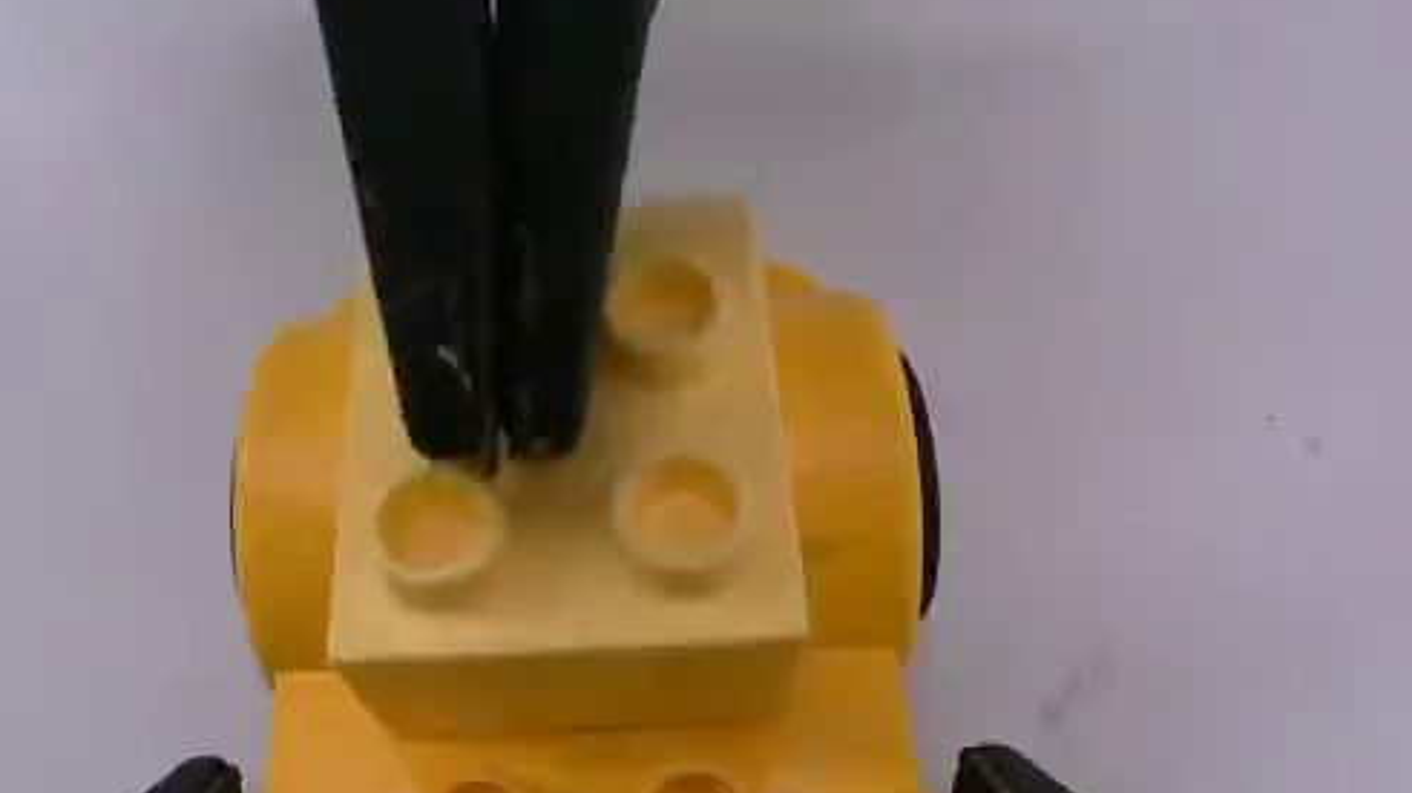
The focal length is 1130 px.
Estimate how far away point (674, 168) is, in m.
0.149
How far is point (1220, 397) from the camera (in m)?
0.126
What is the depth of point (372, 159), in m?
0.060
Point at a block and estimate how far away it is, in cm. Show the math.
Position in the image: (616, 584)
Edge pixels: (341, 484), (786, 456)
Size in pixels = √((786 − 341)² + (484 − 456)²) = 446 px
Physical size ≈ 3.1 cm
Depth = focal length × physical size / size in pixels = 1130 × 3.1 / 446 = 7.9 cm
